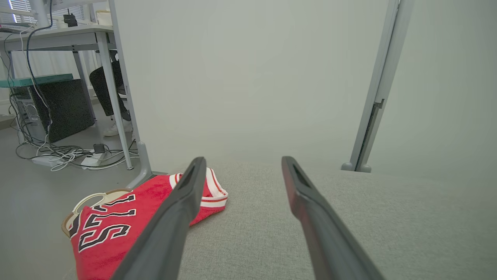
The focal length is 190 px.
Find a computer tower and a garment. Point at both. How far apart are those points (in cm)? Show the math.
Computer tower: at (63, 92), depth ≈ 149.9 cm
Garment: at (109, 224), depth ≈ 26.0 cm
Difference across the image ≈ 145.0 cm
Depth difference = 149.9 - 26.0 = 123.9 cm
Straight-line distance = sqrt(difference across the image^2 + depth difference^2) = sqrt(145.0^2 + 123.9^2) = 190.7 cm
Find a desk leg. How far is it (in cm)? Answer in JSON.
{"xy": [101, 34], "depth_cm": 92.5}
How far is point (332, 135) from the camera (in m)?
0.761
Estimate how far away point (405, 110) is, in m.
0.670
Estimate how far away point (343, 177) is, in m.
0.446
